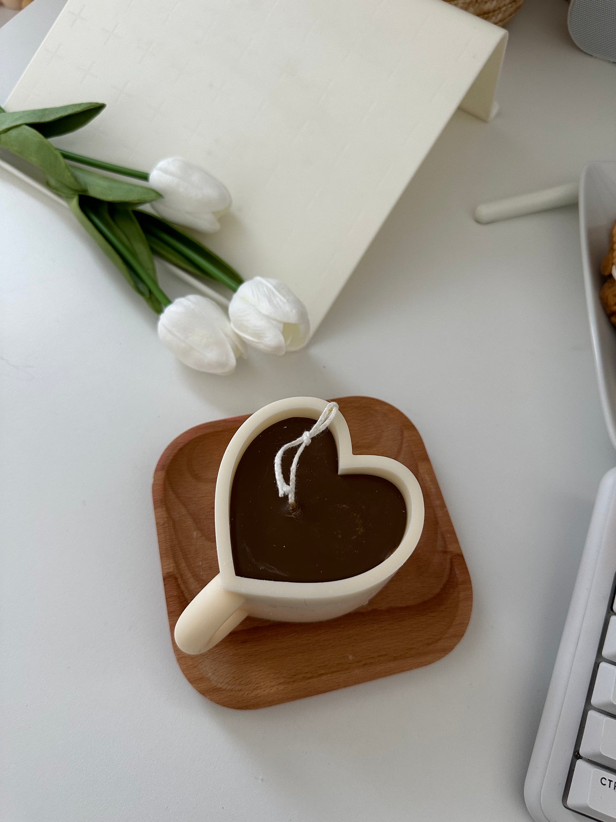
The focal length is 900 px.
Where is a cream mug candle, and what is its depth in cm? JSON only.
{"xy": [302, 523], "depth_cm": 30.3}
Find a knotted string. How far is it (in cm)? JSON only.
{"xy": [302, 445], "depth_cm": 30.1}
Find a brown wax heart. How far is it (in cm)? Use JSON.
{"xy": [319, 514], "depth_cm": 30.5}
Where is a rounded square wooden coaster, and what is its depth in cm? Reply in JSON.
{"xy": [310, 646], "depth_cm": 33.7}
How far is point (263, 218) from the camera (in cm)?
41.4
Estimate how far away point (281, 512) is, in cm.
30.4
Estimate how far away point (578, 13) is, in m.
0.467
